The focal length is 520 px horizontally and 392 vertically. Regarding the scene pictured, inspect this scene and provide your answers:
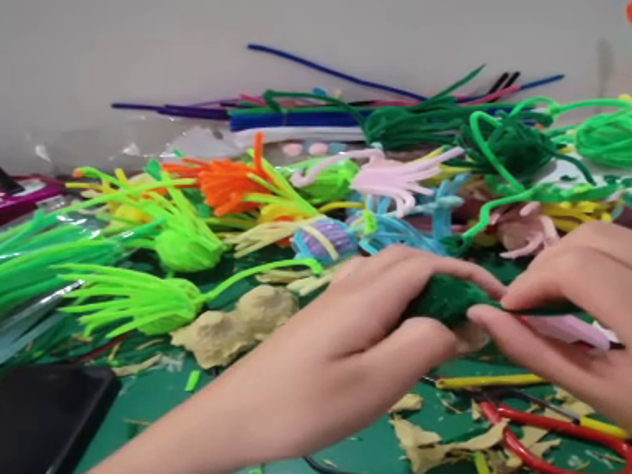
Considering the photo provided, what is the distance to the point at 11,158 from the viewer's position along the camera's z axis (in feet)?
2.147

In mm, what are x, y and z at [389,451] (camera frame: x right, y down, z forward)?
(45, 169, 295)

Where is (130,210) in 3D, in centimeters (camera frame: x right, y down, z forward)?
(-17.1, -3.2, 50.6)

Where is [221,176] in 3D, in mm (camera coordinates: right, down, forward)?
(-77, -67, 450)

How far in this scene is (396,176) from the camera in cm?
42.9

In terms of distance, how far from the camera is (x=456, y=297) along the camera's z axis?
0.579ft

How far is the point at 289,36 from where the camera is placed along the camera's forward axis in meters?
1.580

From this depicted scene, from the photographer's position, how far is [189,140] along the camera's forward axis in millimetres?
578

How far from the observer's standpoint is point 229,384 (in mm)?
160

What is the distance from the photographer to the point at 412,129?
1.524 feet

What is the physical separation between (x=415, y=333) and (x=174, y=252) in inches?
12.94

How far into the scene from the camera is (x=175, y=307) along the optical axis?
38.6cm

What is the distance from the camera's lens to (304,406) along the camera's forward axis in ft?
0.475
